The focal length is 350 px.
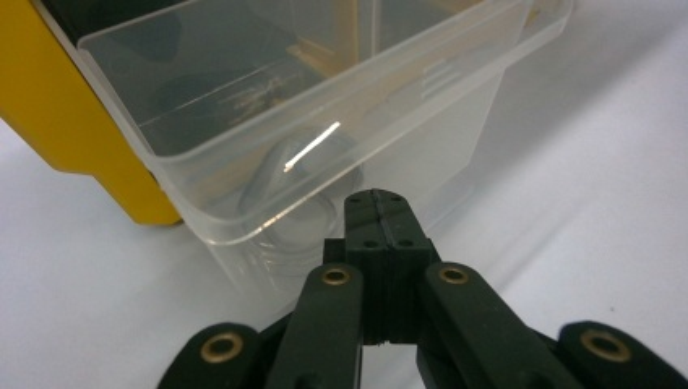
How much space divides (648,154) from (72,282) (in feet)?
0.966

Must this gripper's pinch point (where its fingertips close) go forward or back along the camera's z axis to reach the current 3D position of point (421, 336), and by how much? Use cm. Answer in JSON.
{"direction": "back", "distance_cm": 3.8}

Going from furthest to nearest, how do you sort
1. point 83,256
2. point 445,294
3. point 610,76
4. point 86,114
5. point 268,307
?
point 610,76 > point 83,256 > point 268,307 > point 86,114 > point 445,294

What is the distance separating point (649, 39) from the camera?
0.261 m

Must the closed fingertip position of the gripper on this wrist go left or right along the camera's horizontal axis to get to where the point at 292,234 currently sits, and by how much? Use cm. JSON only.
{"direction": "left", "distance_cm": 3.2}

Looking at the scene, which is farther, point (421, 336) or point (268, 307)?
point (268, 307)

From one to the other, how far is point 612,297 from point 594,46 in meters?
0.210

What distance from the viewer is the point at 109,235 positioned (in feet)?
0.559

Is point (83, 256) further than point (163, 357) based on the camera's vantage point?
Yes

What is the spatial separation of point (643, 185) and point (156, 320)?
0.779ft

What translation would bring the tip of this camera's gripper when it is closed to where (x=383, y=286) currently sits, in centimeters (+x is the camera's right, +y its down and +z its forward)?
(-0.2, 1.3, -3.6)

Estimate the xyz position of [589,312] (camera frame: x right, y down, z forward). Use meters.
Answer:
(0.098, 0.047, 0.138)

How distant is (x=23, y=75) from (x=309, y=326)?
110mm

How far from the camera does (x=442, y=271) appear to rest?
6.8 centimetres

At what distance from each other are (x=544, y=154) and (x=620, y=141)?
0.046 metres

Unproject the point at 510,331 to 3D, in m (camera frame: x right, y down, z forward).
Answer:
(0.025, 0.021, 0.052)

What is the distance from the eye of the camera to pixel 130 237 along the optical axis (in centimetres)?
17.0

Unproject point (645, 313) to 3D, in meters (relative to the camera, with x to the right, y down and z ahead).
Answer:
(0.118, 0.047, 0.136)

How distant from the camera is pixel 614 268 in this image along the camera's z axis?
0.149 meters

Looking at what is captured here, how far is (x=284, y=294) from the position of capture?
0.138 meters

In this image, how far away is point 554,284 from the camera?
0.146m

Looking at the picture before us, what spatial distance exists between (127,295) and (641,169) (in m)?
0.259

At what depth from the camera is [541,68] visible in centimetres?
24.5

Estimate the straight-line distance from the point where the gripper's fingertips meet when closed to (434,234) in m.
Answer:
0.062

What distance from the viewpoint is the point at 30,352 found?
137 millimetres

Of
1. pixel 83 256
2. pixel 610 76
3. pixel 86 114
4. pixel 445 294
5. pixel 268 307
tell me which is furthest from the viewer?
pixel 610 76

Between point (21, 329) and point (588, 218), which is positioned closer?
point (21, 329)
